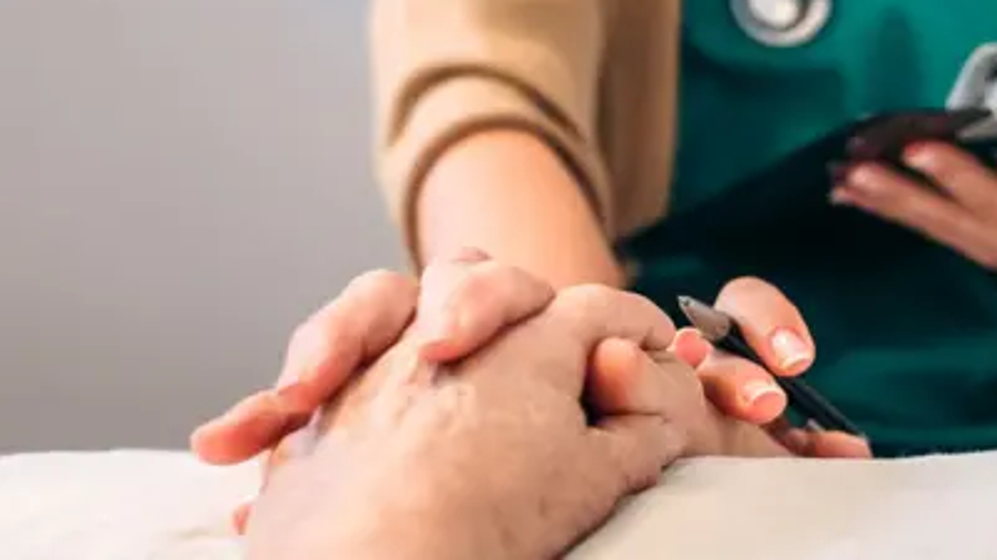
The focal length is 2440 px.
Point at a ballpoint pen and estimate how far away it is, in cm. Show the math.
Location: (789, 384)
Opposite edges: (679, 297), (863, 436)
Size in pixels = sqrt((863 - 679)**2 + (436 - 297)**2) = 231 px
Real size ~ 8.5 cm
Depth = focal length * real size / size in pixels = 2440 * 8.5 / 231 = 89.8 cm
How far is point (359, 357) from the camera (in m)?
0.799
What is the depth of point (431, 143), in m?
1.038
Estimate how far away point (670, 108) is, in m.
1.140
